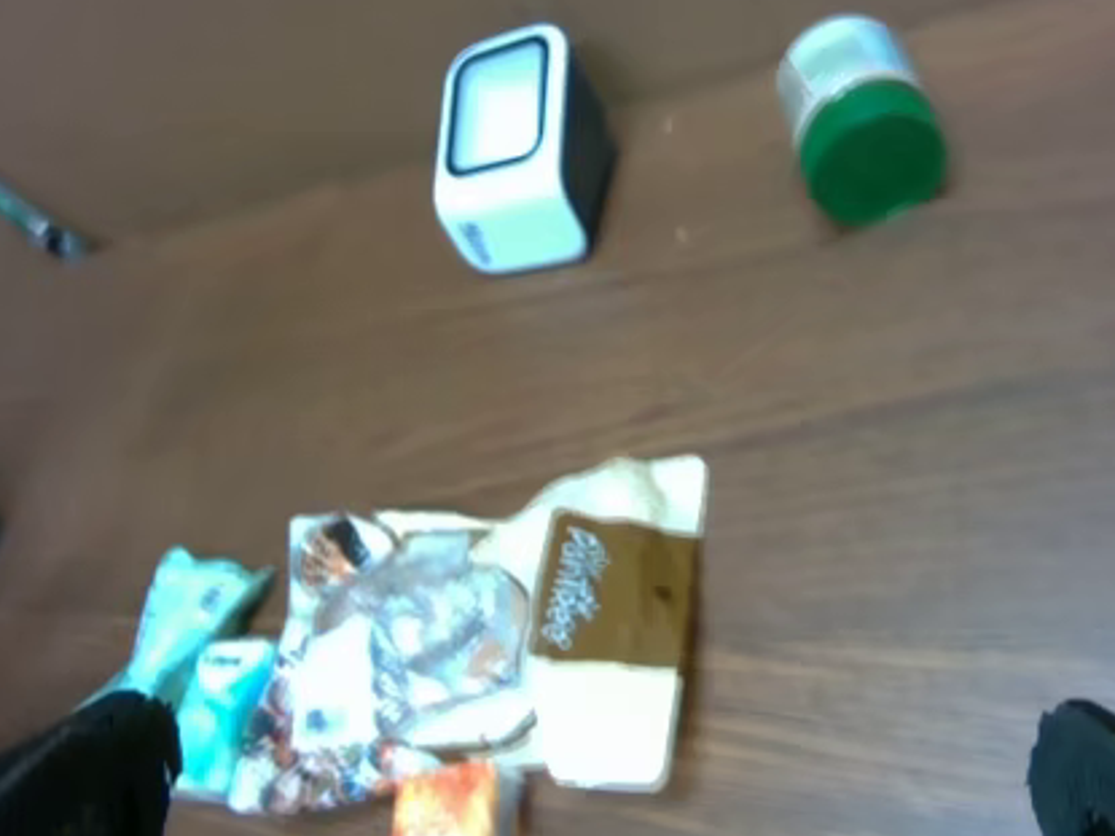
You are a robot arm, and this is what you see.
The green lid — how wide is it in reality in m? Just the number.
0.062
